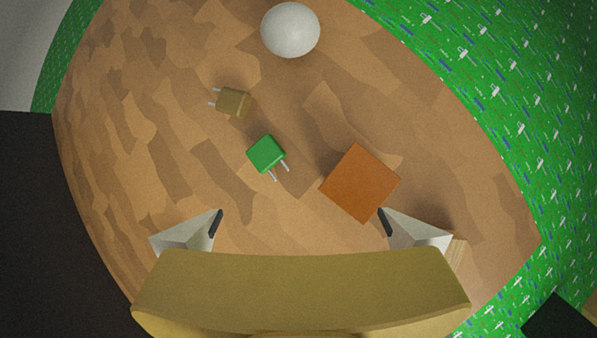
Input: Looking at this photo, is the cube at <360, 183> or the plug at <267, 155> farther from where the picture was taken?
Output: The plug
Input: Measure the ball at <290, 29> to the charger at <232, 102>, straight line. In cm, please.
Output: 10.7 cm
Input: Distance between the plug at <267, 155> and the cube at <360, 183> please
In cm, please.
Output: 10.9 cm
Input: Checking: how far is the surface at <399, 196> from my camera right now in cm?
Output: 23.8 cm
